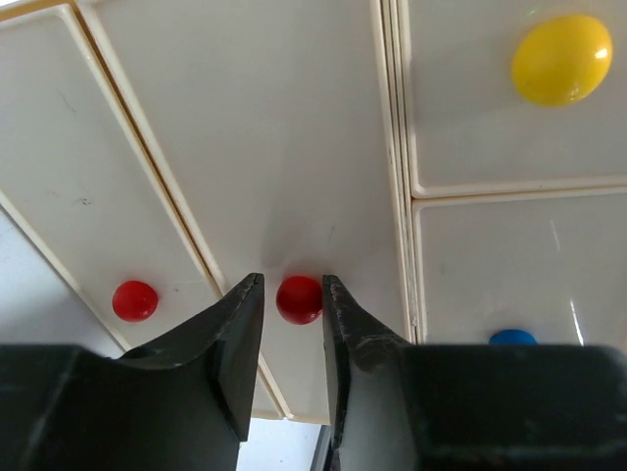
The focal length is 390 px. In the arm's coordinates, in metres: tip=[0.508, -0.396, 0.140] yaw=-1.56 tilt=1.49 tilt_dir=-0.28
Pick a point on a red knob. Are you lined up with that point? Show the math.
Red knob: pixel (135, 299)
Going straight down, the gripper lands at: (292, 282)
Error right in the image ≈ 0.002 m
Error up in the image ≈ -0.002 m
Image right, in the arm's axes = (cos(yaw), sin(yaw)) = (cos(-1.56), sin(-1.56)) = (0.011, -1.000)
Image up, in the arm's axes = (-sin(yaw), cos(yaw)) = (1.000, 0.011)
Move = error right × image right + error up × image up = 0.002 × (0.011, -1.000) + (-0.002) × (1.000, 0.011) = (-0.002, -0.002) m
Goal = tip + move = (0.508, -0.396) + (-0.002, -0.002) = (0.506, -0.398) m
Length of the move = √((-0.002)² + (-0.002)²) = 0.003 m
Lined up (within 0.02 m)? 0.003 < 0.02, so yes
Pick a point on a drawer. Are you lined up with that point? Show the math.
Drawer: pixel (253, 98)
Going straight down, the gripper lands at: (292, 282)
Error right in the image ≈ -0.058 m
Error up in the image ≈ 0.038 m
Image right, in the arm's axes = (cos(yaw), sin(yaw)) = (cos(-1.56), sin(-1.56)) = (0.011, -1.000)
Image up, in the arm's axes = (-sin(yaw), cos(yaw)) = (1.000, 0.011)
Move = error right × image right + error up × image up = -0.058 × (0.011, -1.000) + 0.038 × (1.000, 0.011) = (0.037, 0.058) m
Goal = tip + move = (0.508, -0.396) + (0.037, 0.058) = (0.545, -0.338) m
Length of the move = √(0.037² + 0.058²) = 0.069 m
Lined up (within 0.02 m)? 0.069 ≥ 0.02, so no
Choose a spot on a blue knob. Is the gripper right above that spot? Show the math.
Blue knob: pixel (510, 336)
Going straight down, the gripper lands at: (292, 282)
Error right in the image ≈ 0.036 m
Error up in the image ≈ -0.019 m
Image right, in the arm's axes = (cos(yaw), sin(yaw)) = (cos(-1.56), sin(-1.56)) = (0.011, -1.000)
Image up, in the arm's axes = (-sin(yaw), cos(yaw)) = (1.000, 0.011)
Move = error right × image right + error up × image up = 0.036 × (0.011, -1.000) + (-0.019) × (1.000, 0.011) = (-0.019, -0.036) m
Goal = tip + move = (0.508, -0.396) + (-0.019, -0.036) = (0.489, -0.432) m
Length of the move = √((-0.019)² + (-0.036)²) = 0.041 m
Lined up (within 0.02 m)? 0.041 ≥ 0.02, so no
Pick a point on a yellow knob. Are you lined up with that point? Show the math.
Yellow knob: pixel (562, 59)
Going straight down, the gripper lands at: (292, 282)
Error right in the image ≈ -0.060 m (measured parallel to the ground, though from here the point appears right of the landing spot)
Error up in the image ≈ 0.028 m
Image right, in the arm's axes = (cos(yaw), sin(yaw)) = (cos(-1.56), sin(-1.56)) = (0.011, -1.000)
Image up, in the arm's axes = (-sin(yaw), cos(yaw)) = (1.000, 0.011)
Move = error right × image right + error up × image up = -0.060 × (0.011, -1.000) + 0.028 × (1.000, 0.011) = (0.027, 0.060) m
Goal = tip + move = (0.508, -0.396) + (0.027, 0.060) = (0.535, -0.336) m
Length of the move = √(0.027² + 0.060²) = 0.066 m
Lined up (within 0.02 m)? 0.066 ≥ 0.02, so no
